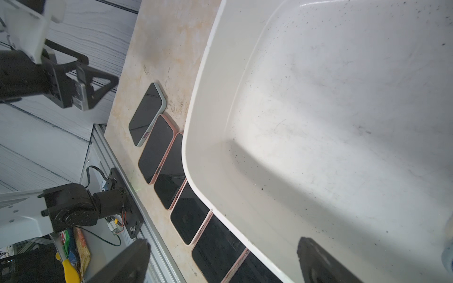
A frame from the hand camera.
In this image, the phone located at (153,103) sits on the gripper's left.
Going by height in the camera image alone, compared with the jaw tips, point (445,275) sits lower.
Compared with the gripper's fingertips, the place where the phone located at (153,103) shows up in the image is higher.
